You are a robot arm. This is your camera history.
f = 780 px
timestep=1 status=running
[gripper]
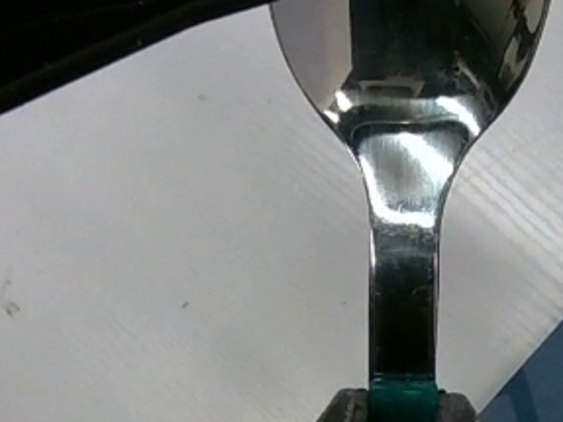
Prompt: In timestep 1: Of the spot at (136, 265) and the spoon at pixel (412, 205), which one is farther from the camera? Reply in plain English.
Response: Looking at the spoon at pixel (412, 205) and the spot at (136, 265), the one further back is the spot at (136, 265).

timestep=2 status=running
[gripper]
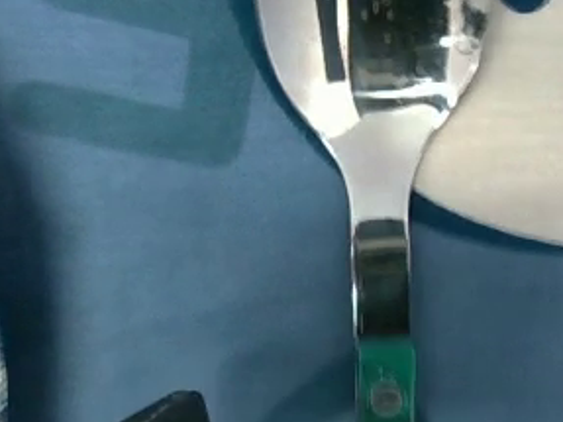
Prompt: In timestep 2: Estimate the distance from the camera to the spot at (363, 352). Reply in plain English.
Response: The spot at (363, 352) sits 155 mm from the camera.

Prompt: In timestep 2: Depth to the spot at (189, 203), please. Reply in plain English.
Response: The z-distance from the camera to the spot at (189, 203) is 155 mm.

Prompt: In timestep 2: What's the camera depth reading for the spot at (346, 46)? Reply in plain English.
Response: Relative to the camera, the spot at (346, 46) sits at a depth of 146 mm.

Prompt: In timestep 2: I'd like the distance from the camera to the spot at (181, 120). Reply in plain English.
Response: The estimated depth of the spot at (181, 120) from the camera is 152 mm.

